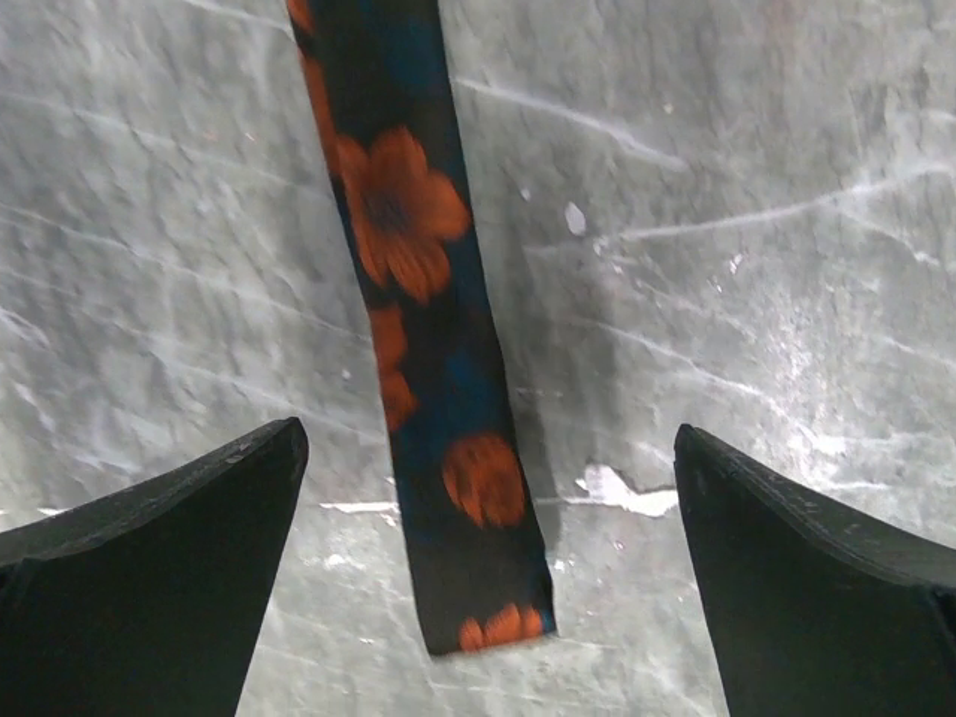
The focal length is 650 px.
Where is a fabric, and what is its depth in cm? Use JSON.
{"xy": [372, 41], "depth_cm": 16.6}
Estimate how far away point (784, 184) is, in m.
0.174
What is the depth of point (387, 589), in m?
0.211
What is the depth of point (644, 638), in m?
0.208
